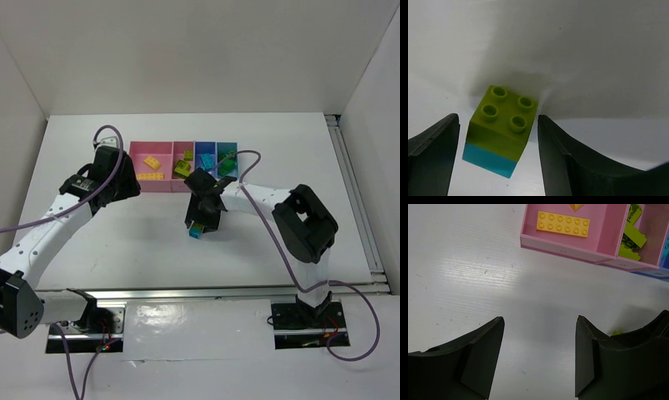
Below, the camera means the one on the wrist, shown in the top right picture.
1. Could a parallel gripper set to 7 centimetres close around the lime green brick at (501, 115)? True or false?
True.
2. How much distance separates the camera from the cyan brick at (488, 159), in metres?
0.141 metres.
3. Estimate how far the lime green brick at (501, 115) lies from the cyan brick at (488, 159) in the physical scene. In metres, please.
0.028 metres.
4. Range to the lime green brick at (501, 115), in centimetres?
13.2 centimetres.
